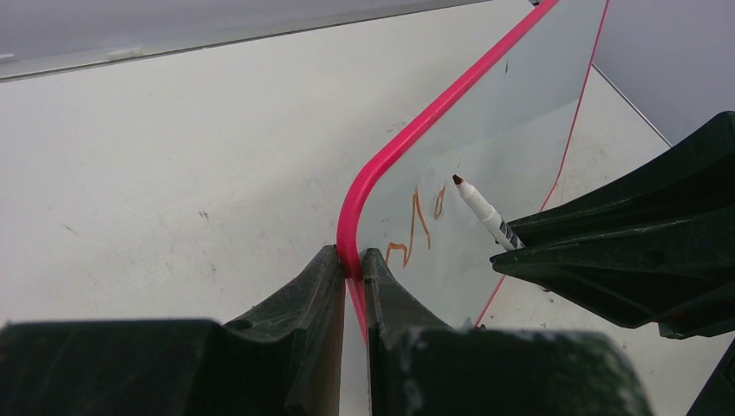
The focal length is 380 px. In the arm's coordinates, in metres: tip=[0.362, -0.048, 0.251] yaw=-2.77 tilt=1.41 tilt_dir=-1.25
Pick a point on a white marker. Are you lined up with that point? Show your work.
White marker: at (485, 212)
Where the gripper would land if it went straight down: (352, 255)
Error right in the picture: about 0.070 m
Error up in the picture: about 0.036 m
Picture right, in the arm's axes = (cos(yaw), sin(yaw)) = (cos(-2.77), sin(-2.77)) = (-0.932, -0.363)
Picture up, in the arm's axes = (-sin(yaw), cos(yaw)) = (0.363, -0.932)
Move = error right * picture right + error up * picture up = 0.070 * (-0.932, -0.363) + 0.036 * (0.363, -0.932) = (-0.052, -0.059) m
Goal = tip + move = (0.362, -0.048) + (-0.052, -0.059) = (0.310, -0.107) m
Length of the move = sqrt((-0.052)^2 + (-0.059)^2) = 0.079 m
Lined up (within 0.02 m)? 0.079 >= 0.02, so no
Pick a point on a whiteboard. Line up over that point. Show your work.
Whiteboard: at (488, 134)
Where the gripper would land if it went straight down: (352, 255)
Error right in the picture: about 0.076 m
Error up in the picture: about 0.084 m
Picture right, in the arm's axes = (cos(yaw), sin(yaw)) = (cos(-2.77), sin(-2.77)) = (-0.932, -0.363)
Picture up, in the arm's axes = (-sin(yaw), cos(yaw)) = (0.363, -0.932)
Move = error right * picture right + error up * picture up = 0.076 * (-0.932, -0.363) + 0.084 * (0.363, -0.932) = (-0.040, -0.106) m
Goal = tip + move = (0.362, -0.048) + (-0.040, -0.106) = (0.322, -0.154) m
Length of the move = sqrt((-0.040)^2 + (-0.106)^2) = 0.113 m
Lined up before the move (within 0.02 m)? 0.113 >= 0.02, so no
